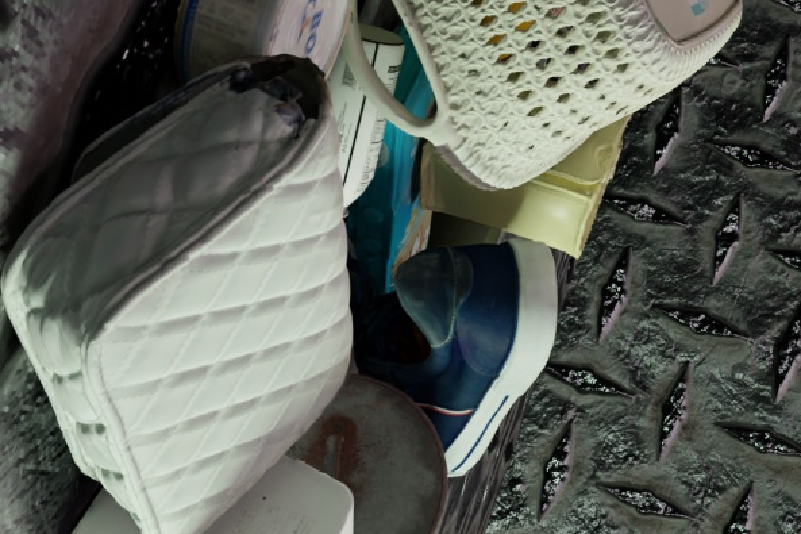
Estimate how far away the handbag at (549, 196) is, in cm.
81.2
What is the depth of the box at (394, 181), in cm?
82.8
